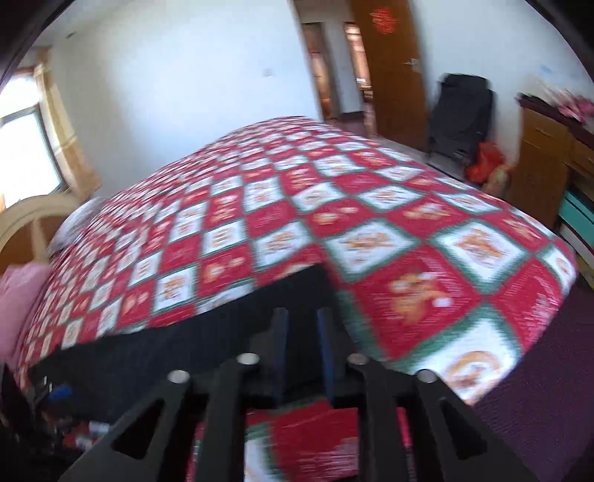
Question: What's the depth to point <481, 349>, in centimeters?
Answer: 11.2 centimeters.

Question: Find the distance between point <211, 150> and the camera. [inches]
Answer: 43.4 inches.

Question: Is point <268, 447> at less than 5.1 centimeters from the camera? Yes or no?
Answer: No.

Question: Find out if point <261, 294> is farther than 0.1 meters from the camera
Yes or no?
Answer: Yes.

